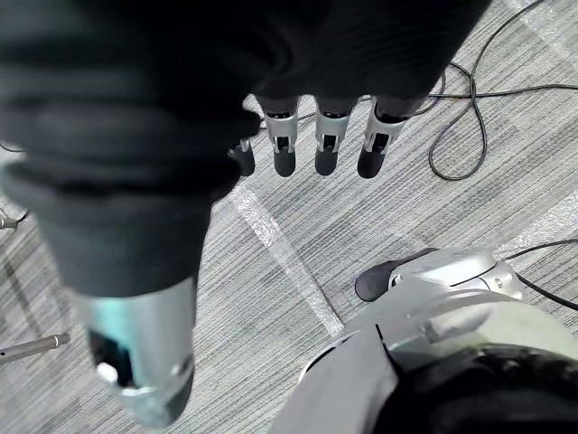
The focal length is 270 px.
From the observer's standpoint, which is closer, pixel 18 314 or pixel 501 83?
pixel 501 83

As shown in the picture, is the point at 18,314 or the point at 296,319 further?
the point at 18,314

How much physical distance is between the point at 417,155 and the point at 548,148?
0.228 metres

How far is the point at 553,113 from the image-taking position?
1.668ft

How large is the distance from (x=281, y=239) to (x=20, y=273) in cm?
91.5

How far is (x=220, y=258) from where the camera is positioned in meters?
0.689

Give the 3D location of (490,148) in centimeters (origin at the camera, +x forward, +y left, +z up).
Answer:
(53.7, -41.3, 15.5)

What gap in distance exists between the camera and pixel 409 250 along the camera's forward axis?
566 mm

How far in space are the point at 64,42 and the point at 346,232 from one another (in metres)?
0.595

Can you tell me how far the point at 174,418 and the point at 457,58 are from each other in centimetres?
74.2

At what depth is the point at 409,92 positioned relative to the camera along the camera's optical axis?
3.68 inches

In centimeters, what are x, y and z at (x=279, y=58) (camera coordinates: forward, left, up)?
(6.2, 0.0, 3.8)

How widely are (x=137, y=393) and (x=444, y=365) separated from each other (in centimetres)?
10.2

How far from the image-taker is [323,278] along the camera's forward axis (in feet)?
2.010

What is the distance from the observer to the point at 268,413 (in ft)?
2.044

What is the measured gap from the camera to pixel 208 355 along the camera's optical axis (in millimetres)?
677

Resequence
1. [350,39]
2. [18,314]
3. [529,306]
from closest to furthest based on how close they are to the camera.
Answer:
1. [350,39]
2. [529,306]
3. [18,314]

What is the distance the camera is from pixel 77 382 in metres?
0.792

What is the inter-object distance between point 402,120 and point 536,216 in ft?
1.875

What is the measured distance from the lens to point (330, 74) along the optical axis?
0.082 meters

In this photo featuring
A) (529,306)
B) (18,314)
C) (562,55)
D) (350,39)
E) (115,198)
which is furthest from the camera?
(18,314)

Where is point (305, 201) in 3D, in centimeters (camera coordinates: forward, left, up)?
(63.7, -5.6, 6.2)
